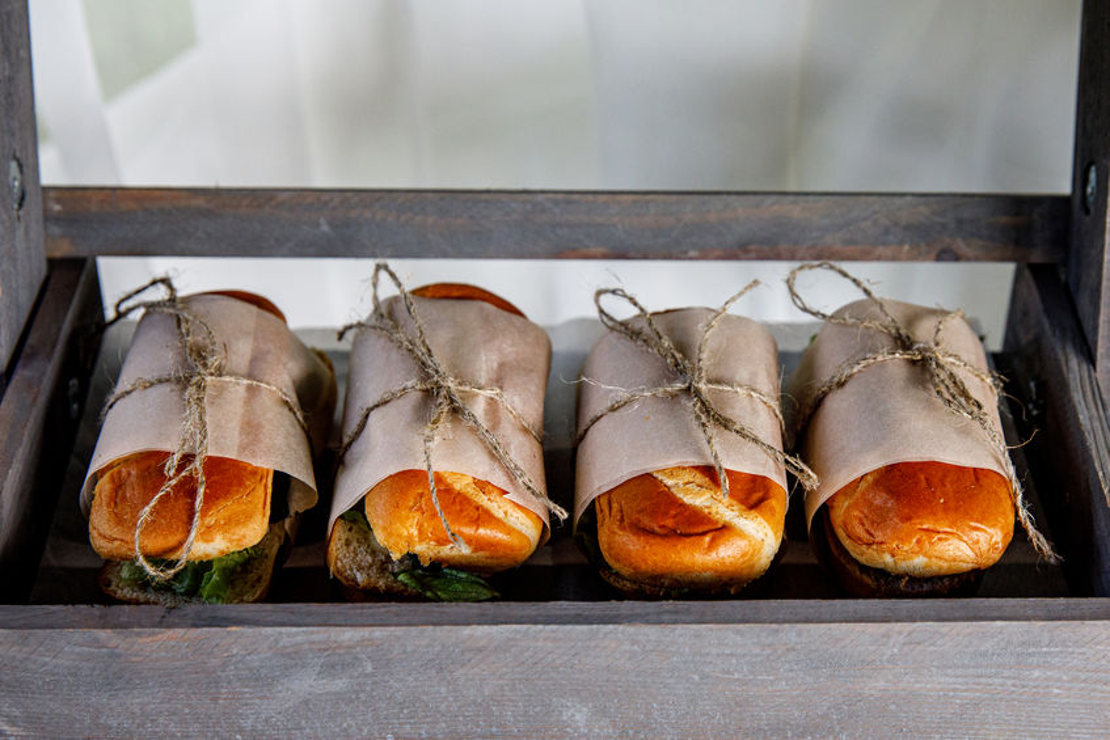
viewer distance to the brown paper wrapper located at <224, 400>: 64 cm
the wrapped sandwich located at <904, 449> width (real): 7 cm
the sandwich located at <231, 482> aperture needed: 8 cm
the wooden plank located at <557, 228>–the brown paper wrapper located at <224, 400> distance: 16 cm
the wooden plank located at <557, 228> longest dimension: 42 cm
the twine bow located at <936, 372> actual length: 15 cm
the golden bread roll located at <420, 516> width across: 6 cm
